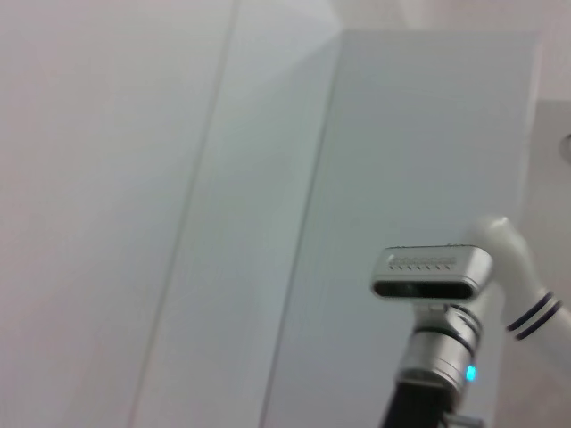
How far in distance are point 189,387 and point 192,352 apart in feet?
0.164

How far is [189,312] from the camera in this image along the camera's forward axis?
0.747 metres

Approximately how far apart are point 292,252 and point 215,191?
0.292 m

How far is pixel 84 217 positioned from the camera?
565mm

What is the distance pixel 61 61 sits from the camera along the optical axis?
51.9 cm

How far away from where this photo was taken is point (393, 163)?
40.37 inches

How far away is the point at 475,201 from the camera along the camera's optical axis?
96.8 cm

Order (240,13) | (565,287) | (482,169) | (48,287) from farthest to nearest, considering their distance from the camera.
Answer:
1. (565,287)
2. (482,169)
3. (240,13)
4. (48,287)

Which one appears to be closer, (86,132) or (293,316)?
(86,132)

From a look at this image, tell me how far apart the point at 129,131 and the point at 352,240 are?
20.65 inches

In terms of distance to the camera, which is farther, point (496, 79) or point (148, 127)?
point (496, 79)

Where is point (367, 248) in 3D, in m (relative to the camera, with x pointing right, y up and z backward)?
(0.162, -0.060, -1.003)

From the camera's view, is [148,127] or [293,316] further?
[293,316]

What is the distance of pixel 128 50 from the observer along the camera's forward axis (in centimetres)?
59.4

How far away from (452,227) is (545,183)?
1.367 meters

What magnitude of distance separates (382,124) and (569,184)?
138.4 centimetres

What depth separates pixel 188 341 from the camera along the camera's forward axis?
752mm

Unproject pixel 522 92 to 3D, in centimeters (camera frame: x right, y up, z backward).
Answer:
(43.8, 22.4, -99.1)

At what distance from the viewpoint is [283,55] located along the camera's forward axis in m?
0.911

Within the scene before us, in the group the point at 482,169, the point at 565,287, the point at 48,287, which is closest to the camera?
the point at 48,287

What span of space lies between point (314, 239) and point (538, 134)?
1.519 meters

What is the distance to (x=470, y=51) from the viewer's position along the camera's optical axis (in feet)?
3.396

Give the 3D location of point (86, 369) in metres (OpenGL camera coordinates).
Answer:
(-0.207, -0.166, -0.591)
